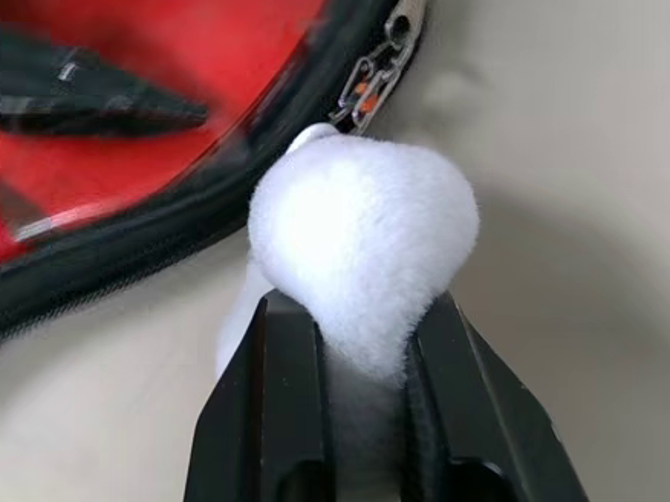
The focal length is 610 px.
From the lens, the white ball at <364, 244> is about 0.074 meters away.
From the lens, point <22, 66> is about 0.121 meters away.
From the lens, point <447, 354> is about 0.069 meters away.
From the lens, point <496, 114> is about 0.152 meters away.
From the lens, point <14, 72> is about 0.120 meters away.
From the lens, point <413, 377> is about 0.068 meters away.
